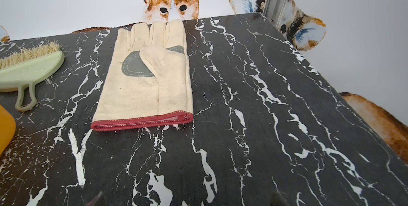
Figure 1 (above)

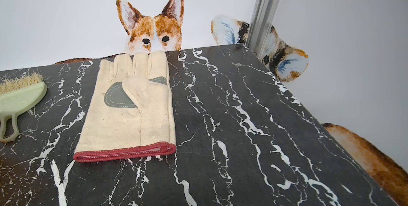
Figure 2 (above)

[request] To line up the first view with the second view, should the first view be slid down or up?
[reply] down
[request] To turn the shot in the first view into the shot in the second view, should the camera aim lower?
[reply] no
